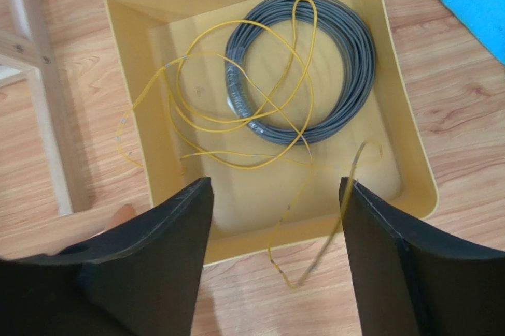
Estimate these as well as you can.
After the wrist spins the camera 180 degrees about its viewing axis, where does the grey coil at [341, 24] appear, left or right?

Left

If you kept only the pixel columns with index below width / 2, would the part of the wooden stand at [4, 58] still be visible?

Yes

